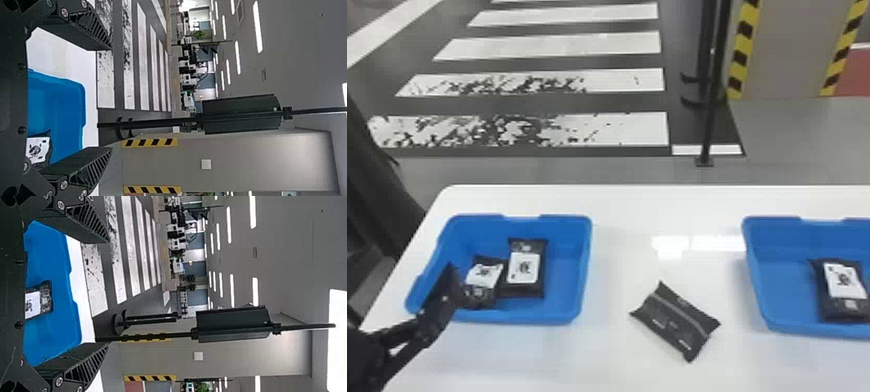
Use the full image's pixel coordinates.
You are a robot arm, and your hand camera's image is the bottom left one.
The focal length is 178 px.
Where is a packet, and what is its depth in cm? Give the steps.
Position in the image: (38, 300)
Opposite edges: (37, 286), (39, 316)
Span in the image = √((39 − 37)² + (316 − 286)²) = 30 px
Real span ≈ 6.9 cm
Distance from the camera = focal length × real span ÷ span in the image = 178 × 6.9 ÷ 30 = 40.9 cm
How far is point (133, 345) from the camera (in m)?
2.60
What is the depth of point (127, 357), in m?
2.63
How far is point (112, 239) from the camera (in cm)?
269.5
